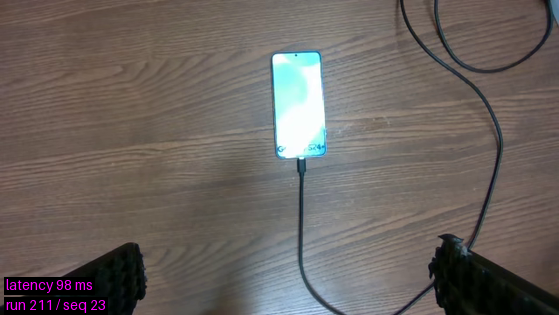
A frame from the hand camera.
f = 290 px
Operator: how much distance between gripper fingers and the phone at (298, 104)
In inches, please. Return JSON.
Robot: {"answer_in": 13.8}
